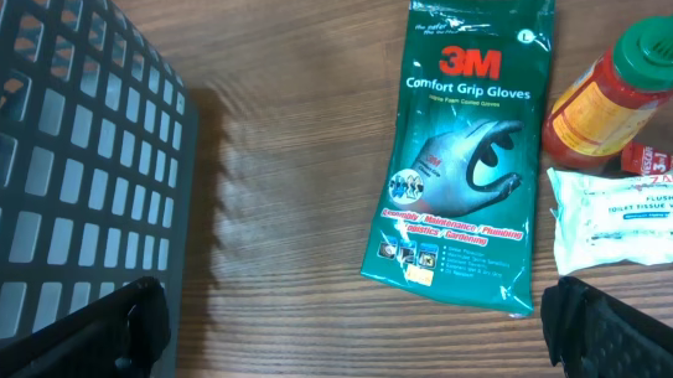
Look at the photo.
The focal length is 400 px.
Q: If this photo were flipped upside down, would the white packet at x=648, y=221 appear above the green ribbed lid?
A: yes
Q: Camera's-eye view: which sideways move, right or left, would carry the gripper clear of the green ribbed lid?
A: left
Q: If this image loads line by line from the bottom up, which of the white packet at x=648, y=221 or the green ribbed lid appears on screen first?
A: the white packet
